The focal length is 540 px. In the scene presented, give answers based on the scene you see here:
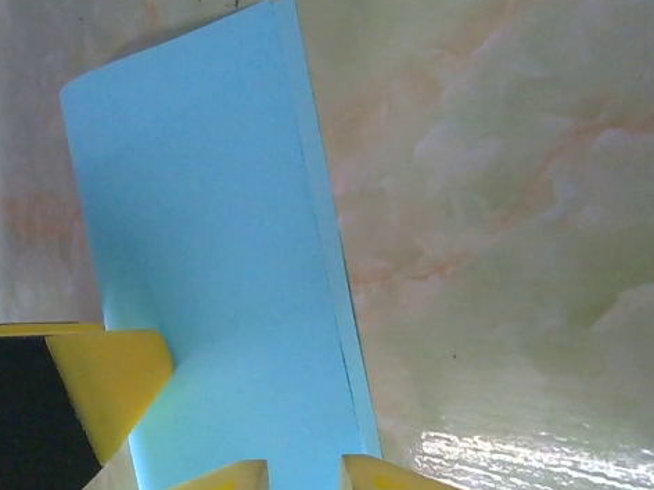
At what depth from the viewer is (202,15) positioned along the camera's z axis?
163 millimetres

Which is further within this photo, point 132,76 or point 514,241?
point 132,76

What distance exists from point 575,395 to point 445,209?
4.6 cm

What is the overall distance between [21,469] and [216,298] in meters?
0.070

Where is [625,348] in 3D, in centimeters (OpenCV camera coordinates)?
(5.5, 1.9, 10.2)

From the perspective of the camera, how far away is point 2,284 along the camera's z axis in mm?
304

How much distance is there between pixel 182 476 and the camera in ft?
0.584

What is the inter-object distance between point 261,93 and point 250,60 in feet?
0.034

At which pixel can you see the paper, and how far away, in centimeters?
(221,215), 16.3 centimeters

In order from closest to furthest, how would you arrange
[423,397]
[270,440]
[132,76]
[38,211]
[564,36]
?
1. [564,36]
2. [423,397]
3. [270,440]
4. [132,76]
5. [38,211]

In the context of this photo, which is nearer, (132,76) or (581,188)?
(581,188)

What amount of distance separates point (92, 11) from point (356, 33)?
12.6cm

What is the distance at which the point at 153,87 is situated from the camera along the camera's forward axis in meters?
0.176

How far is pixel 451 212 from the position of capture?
0.121m

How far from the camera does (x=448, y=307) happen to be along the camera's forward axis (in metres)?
0.124

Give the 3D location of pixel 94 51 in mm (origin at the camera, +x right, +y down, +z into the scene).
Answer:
(-89, -74, 204)

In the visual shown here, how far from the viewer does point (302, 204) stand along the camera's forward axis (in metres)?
0.147

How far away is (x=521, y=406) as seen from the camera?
0.116 meters
